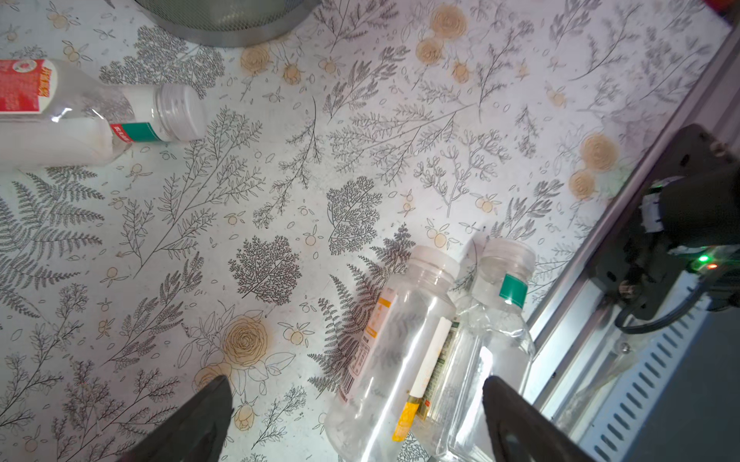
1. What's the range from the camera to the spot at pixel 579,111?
10.7 inches
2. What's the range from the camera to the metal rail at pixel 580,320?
9.7 inches
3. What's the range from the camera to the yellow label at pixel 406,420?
6.9 inches
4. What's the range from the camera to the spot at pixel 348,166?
9.8 inches
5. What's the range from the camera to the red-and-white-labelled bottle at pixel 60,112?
7.2 inches
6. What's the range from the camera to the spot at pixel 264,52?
10.1 inches
